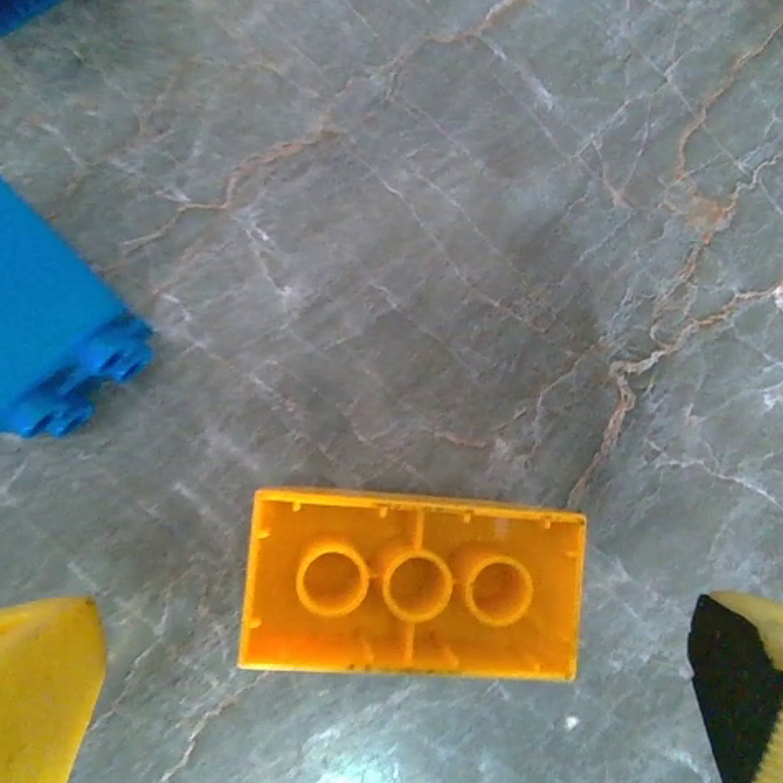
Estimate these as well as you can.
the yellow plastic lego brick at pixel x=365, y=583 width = 3.3 centimeters.
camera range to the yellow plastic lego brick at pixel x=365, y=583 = 12.0 centimeters.
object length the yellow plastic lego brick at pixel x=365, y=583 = 6.3 centimeters.
